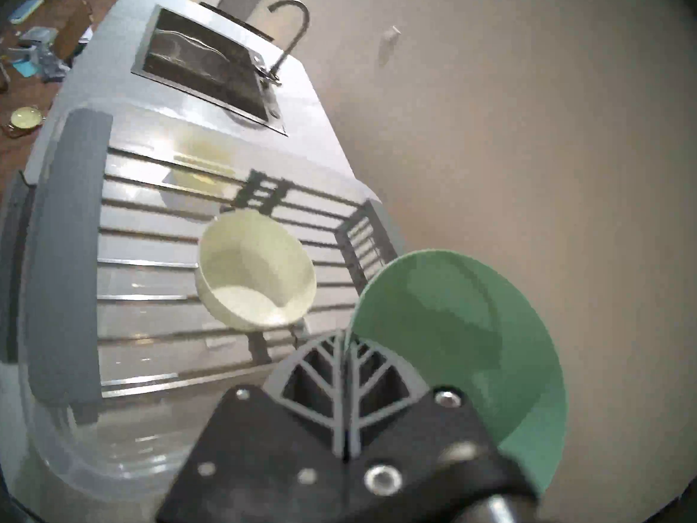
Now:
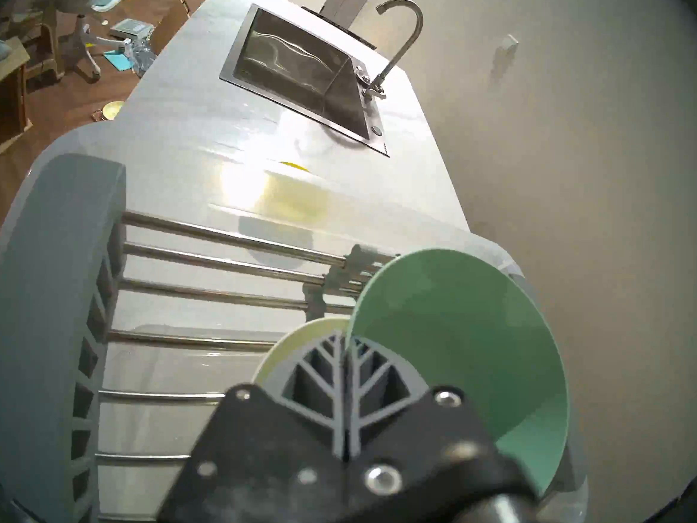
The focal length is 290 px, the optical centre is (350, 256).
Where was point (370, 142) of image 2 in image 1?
[270, 124]
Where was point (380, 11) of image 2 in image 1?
[271, 9]
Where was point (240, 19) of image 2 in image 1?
[146, 19]
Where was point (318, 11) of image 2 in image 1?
[216, 6]
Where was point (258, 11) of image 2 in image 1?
[162, 10]
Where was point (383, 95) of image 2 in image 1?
[279, 83]
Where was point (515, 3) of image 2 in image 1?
out of view
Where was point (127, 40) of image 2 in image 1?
[33, 47]
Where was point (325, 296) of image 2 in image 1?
[238, 211]
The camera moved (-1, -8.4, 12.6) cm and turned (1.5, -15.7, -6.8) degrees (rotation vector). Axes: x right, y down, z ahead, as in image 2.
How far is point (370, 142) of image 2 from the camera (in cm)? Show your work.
In image 1: (270, 124)
Lens distortion: small
With the camera's turn undone = (270, 124) rotated by (-1.5, 15.7, 6.8) degrees = (367, 133)
Parallax in y = 133 - 142 = -9 px, too small to triangulate
Depth by eye ≈ 74.1 cm
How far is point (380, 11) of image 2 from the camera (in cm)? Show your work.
In image 1: (271, 9)
Lens distortion: too large to triangulate
Depth by eye ≈ 63.3 cm
